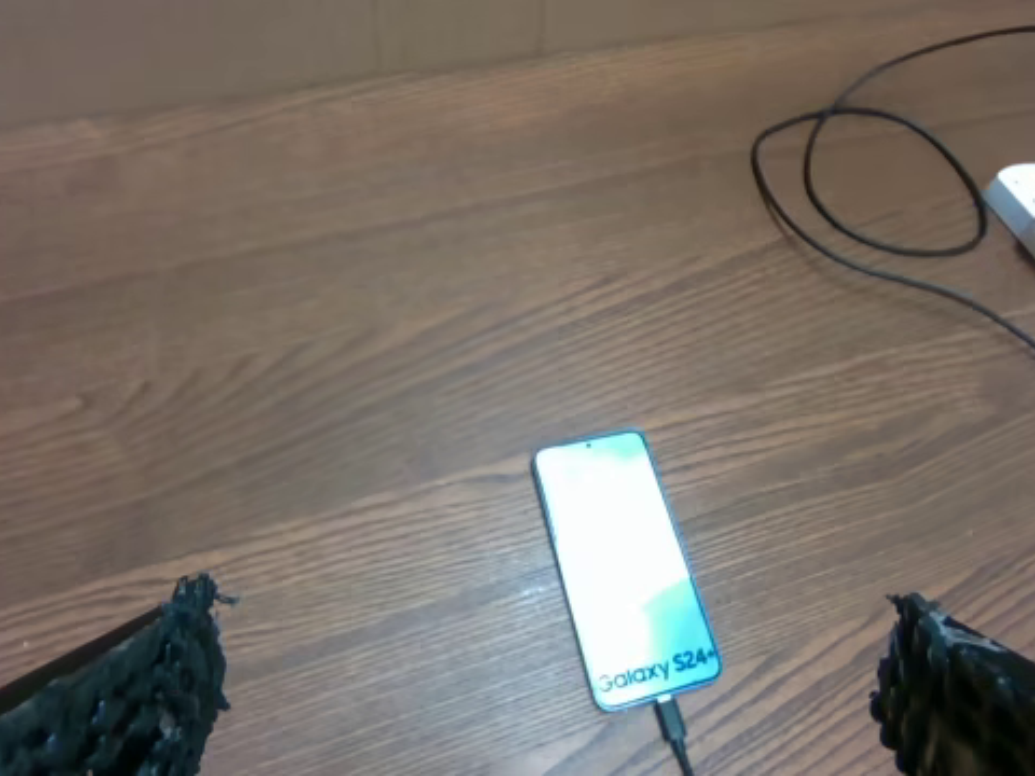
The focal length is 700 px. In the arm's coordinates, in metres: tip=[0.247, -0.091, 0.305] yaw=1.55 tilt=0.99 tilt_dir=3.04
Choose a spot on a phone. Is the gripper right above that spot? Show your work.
Phone: at (641, 626)
Spot straight below the gripper: (478, 750)
Error right in the picture ≈ 0.088 m
Error up in the picture ≈ 0.066 m
Picture right, in the arm's axes = (cos(yaw), sin(yaw)) = (cos(1.55), sin(1.55)) = (0.021, 1.000)
Picture up, in the arm's axes = (-sin(yaw), cos(yaw)) = (-1.000, 0.021)
Move = error right * picture right + error up * picture up = 0.088 * (0.021, 1.000) + 0.066 * (-1.000, 0.021) = (-0.064, 0.089) m
Goal = tip + move = (0.247, -0.091) + (-0.064, 0.089) = (0.183, -0.002) m
Length of the move = sqrt((-0.064)^2 + 0.089^2) = 0.110 m
Lined up (within 0.02 m)? 0.110 >= 0.02, so no
